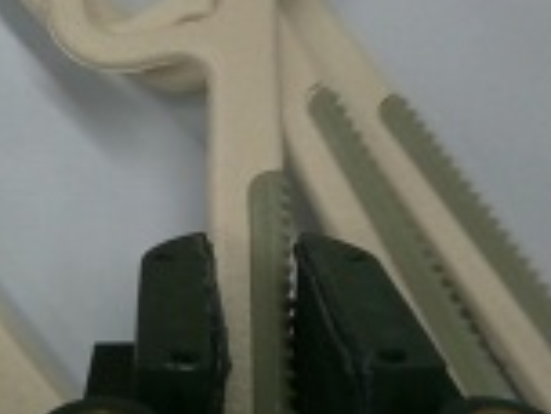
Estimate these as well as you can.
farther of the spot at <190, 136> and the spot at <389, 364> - The spot at <190, 136>.
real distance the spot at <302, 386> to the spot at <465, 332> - 2.5 cm.
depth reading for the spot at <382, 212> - 10.4 cm.
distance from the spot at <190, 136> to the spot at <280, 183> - 4.0 cm.
